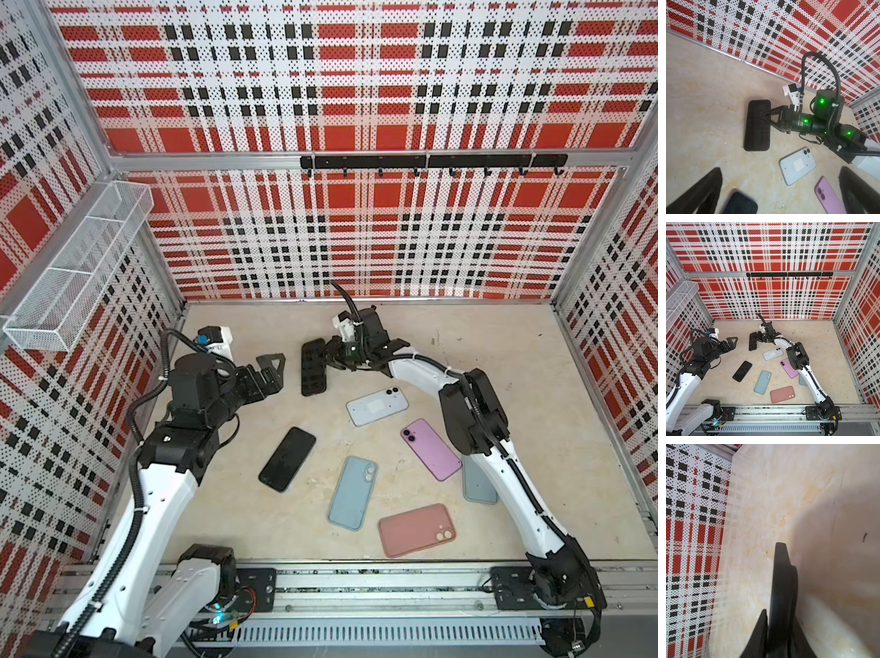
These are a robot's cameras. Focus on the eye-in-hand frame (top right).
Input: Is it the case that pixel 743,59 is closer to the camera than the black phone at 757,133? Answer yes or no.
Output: no
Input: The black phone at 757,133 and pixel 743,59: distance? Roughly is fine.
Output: approximately 14 inches
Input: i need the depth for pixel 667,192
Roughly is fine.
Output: approximately 10 inches
